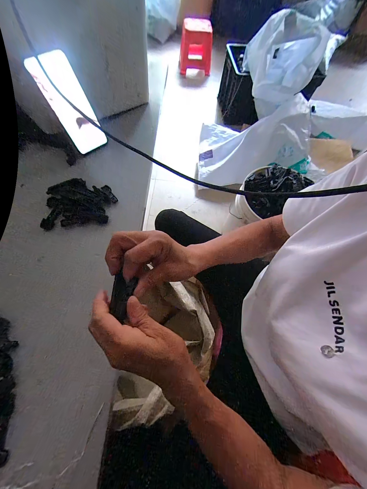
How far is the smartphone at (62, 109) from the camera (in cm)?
36.9
